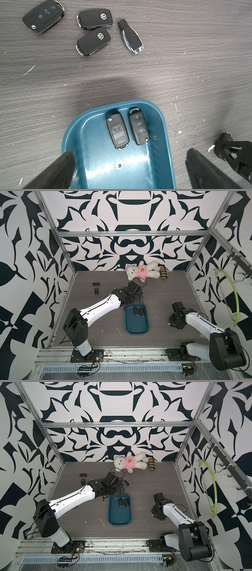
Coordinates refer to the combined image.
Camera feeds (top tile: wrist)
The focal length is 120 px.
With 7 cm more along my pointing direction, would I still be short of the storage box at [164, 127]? yes
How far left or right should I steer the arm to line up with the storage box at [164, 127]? For the fingers to line up with the storage box at [164, 127], the hand should shift 0.062 m right.
